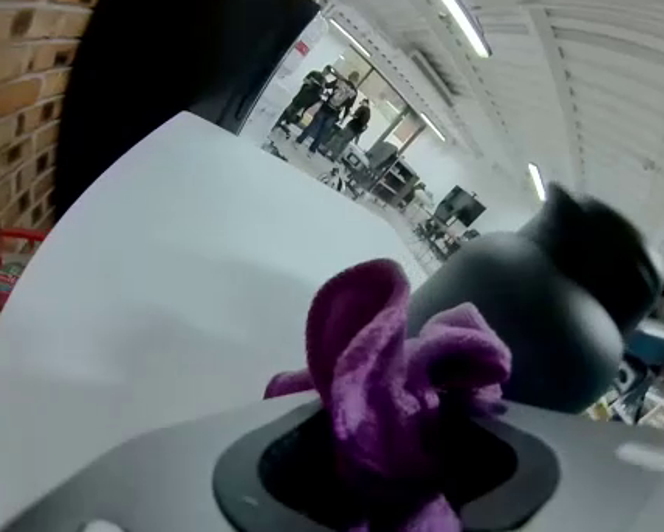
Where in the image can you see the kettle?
(532, 316)

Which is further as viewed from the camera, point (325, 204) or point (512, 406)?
point (325, 204)

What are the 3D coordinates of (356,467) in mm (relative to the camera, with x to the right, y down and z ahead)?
(7, 77, 73)

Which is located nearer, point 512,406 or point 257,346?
point 512,406

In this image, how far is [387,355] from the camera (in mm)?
80

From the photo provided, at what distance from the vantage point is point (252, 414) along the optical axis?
0.252ft

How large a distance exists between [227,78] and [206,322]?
46.8 cm

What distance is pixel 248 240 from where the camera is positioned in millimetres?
247

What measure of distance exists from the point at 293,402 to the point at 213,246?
0.557 ft

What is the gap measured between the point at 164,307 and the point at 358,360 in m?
0.136

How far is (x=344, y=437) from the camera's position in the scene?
0.074 meters

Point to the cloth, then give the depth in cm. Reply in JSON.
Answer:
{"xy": [392, 408], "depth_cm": 7.4}

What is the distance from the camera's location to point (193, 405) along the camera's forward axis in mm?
111

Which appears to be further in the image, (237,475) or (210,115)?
(210,115)

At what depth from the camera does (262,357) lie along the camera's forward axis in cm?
16.0

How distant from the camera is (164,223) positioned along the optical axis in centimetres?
19.1

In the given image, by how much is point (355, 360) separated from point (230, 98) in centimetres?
53.1

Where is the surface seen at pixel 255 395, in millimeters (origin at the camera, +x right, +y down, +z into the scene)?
(-50, 80, 135)

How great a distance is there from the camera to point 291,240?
0.992 feet
